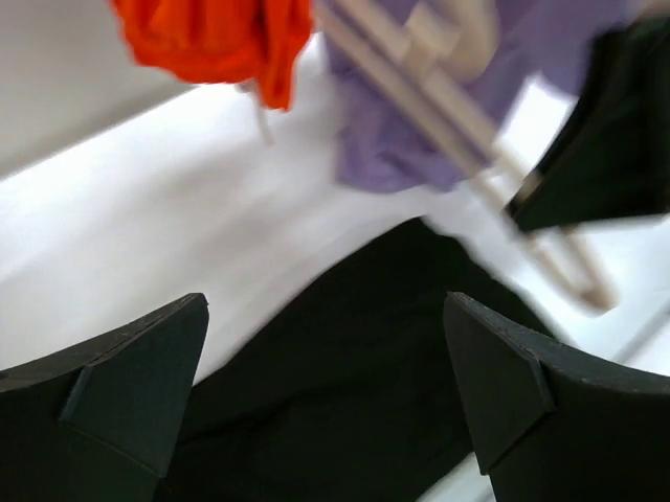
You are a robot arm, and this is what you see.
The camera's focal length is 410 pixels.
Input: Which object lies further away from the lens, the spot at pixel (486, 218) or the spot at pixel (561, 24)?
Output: spot at pixel (486, 218)
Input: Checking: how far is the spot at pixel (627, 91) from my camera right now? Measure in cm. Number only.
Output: 20.5
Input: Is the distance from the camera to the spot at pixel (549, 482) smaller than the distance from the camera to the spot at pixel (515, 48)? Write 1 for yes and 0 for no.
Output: 1
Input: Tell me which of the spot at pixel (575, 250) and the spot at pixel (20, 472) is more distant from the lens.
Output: spot at pixel (575, 250)
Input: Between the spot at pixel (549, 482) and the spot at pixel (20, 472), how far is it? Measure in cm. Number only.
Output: 9.3
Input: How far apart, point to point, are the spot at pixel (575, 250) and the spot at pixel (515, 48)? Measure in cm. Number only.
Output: 25.6
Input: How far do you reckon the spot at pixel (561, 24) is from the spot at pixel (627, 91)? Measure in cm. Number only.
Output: 20.1
